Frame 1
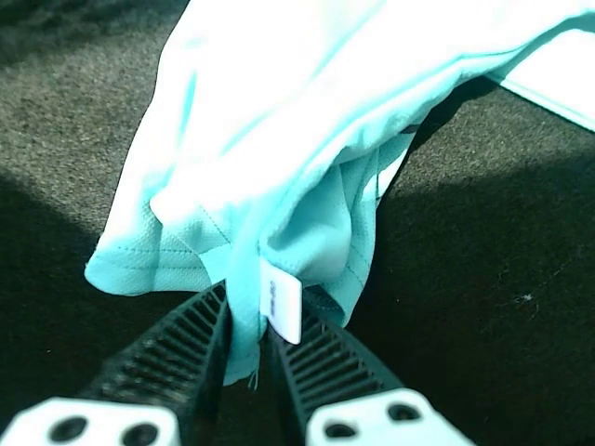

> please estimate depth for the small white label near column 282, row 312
105 mm
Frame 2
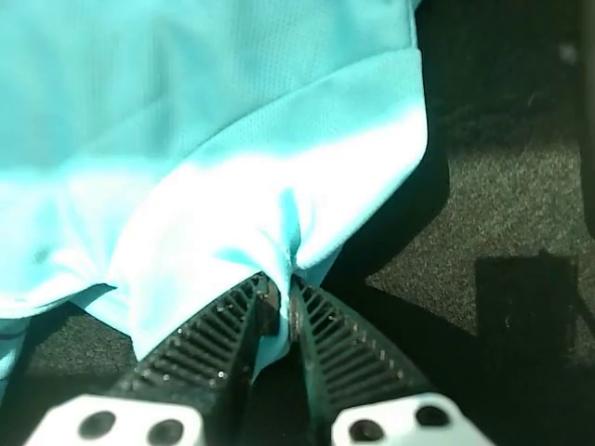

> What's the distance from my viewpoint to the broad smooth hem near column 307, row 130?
138 mm
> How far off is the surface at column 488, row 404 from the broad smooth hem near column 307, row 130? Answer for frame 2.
140 mm
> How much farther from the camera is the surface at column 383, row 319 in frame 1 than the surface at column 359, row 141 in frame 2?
56 mm
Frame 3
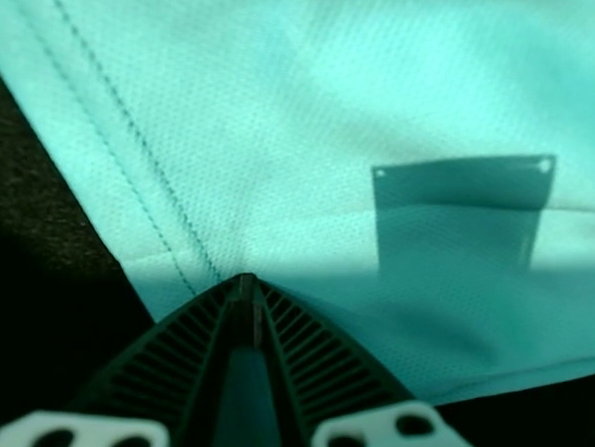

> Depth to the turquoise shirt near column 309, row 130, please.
114 mm
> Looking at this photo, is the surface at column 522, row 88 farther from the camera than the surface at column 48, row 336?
No
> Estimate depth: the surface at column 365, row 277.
129 mm
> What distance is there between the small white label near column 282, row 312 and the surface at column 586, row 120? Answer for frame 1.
138 mm
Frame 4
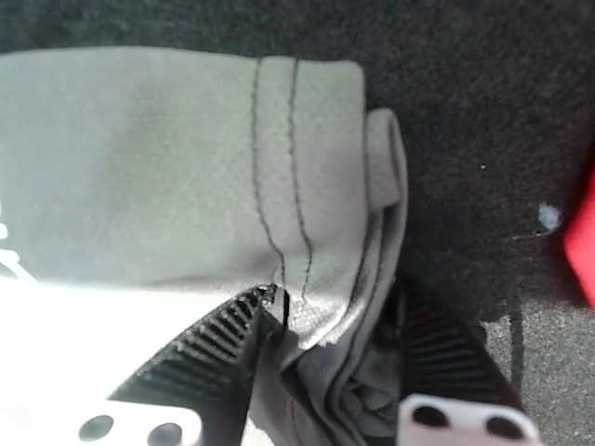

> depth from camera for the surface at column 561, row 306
120 mm
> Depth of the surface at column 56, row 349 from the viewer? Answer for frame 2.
196 mm
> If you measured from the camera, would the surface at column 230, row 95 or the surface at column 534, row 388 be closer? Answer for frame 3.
The surface at column 230, row 95
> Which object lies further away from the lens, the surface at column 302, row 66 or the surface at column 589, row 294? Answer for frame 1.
The surface at column 589, row 294
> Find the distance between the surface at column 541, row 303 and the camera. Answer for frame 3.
139 mm
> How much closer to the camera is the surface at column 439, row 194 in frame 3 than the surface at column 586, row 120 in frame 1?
33 mm
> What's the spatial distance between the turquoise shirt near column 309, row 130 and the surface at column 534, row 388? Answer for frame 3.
116 mm
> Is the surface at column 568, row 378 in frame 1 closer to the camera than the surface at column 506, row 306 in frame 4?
No
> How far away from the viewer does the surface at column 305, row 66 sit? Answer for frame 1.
128 mm
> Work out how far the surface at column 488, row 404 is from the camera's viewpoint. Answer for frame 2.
180 mm
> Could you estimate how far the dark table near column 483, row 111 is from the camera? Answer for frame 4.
94 mm
